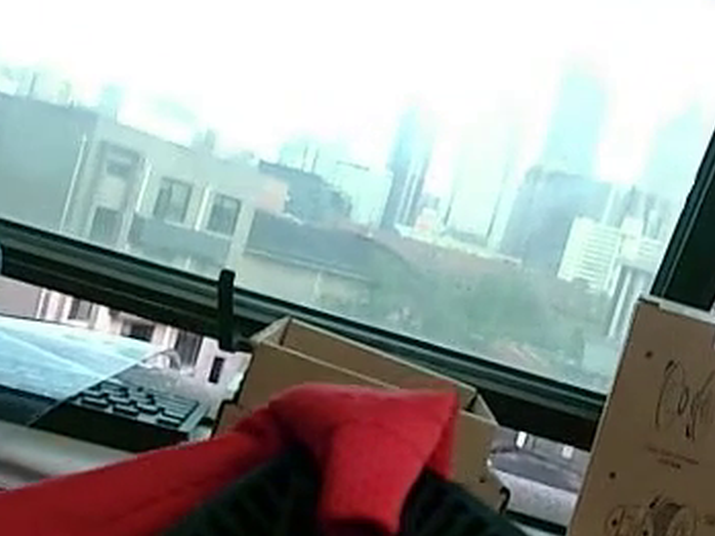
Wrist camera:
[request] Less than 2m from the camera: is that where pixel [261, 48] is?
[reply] Yes
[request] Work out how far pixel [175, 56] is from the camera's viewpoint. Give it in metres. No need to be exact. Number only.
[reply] 0.88
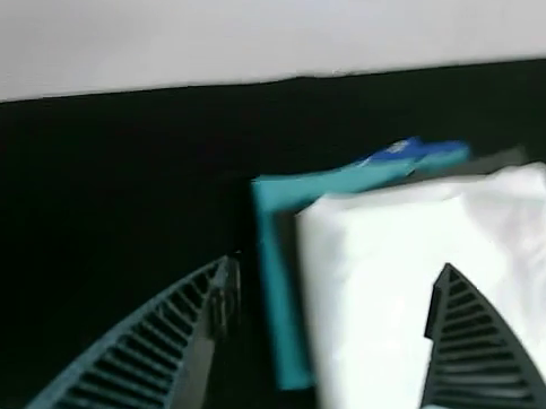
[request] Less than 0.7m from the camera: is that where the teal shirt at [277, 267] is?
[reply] Yes
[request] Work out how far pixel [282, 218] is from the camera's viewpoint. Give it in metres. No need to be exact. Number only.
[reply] 0.37
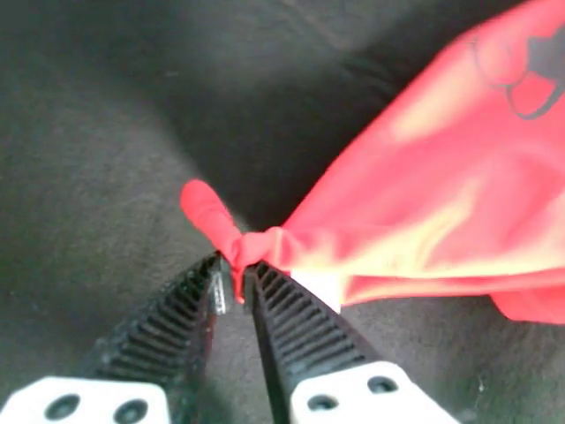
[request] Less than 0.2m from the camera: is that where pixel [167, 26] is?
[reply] Yes
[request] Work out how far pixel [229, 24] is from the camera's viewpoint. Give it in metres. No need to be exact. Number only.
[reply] 0.15
